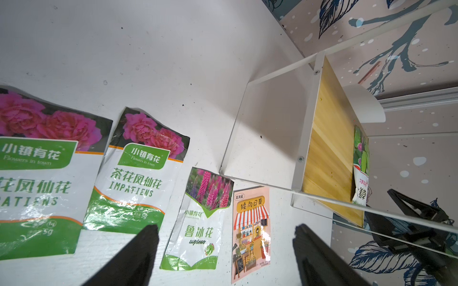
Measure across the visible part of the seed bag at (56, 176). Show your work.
Actual size: about 15.2 cm
Opposite edges: (56, 105), (56, 254)
Size in the image = 254 - 105 = 149 px
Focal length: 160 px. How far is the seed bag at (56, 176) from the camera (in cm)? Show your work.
Depth = focal length * actual size / size in the image = 160 * 15.2 / 149 = 16.3 cm
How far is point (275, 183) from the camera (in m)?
0.43
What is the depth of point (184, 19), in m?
0.28
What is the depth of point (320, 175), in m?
0.22
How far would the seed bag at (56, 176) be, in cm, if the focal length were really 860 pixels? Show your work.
Depth = focal length * actual size / size in the image = 860 * 15.2 / 149 = 87.7 cm
